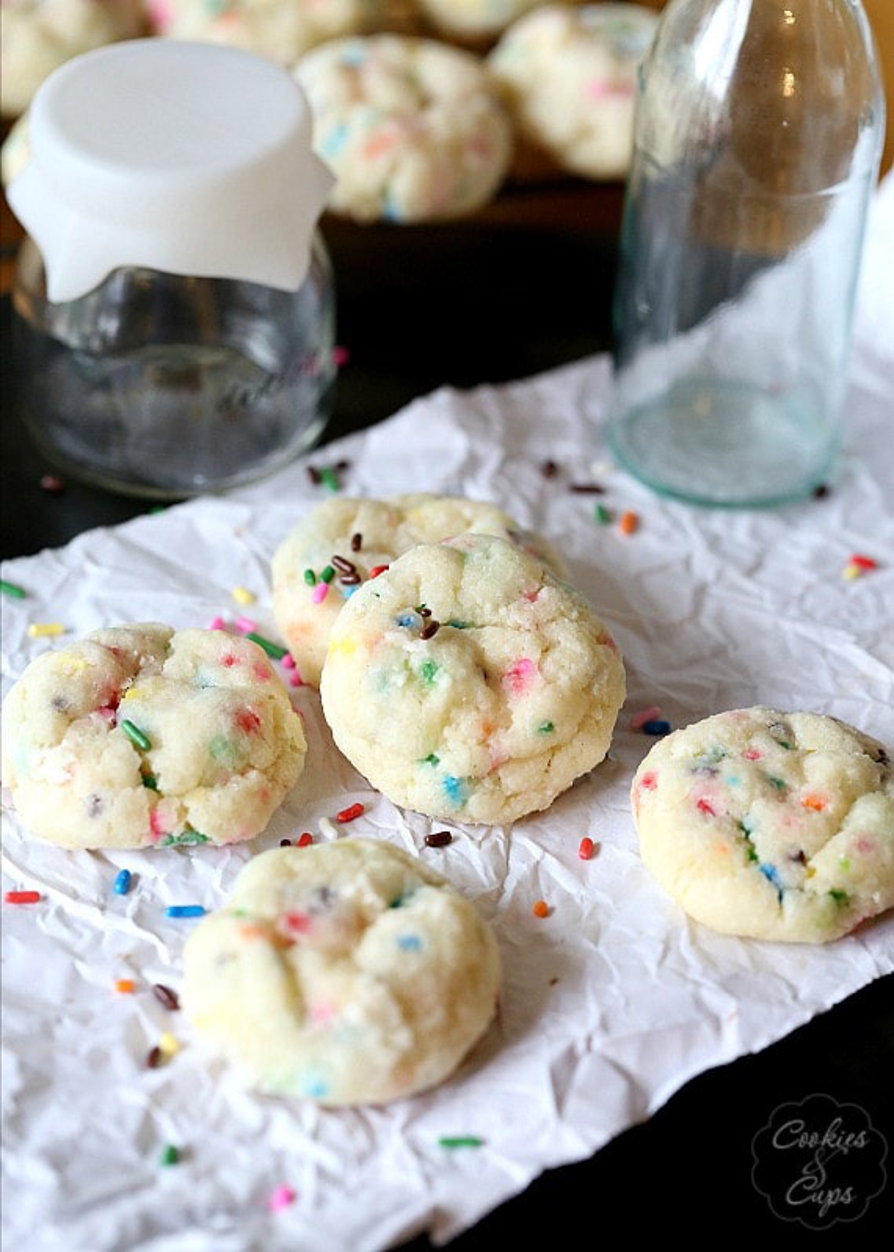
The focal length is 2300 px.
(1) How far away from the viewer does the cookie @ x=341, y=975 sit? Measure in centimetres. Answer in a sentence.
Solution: It's 38 cm away.
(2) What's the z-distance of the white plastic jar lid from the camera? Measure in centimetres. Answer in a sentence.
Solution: The camera is 44 cm from the white plastic jar lid.
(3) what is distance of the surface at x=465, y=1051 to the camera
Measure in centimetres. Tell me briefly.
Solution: Roughly 38 cm.
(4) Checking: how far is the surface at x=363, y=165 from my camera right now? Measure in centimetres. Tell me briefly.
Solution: Roughly 53 cm.
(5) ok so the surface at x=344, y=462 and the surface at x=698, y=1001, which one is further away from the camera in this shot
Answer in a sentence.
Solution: The surface at x=344, y=462 is more distant.
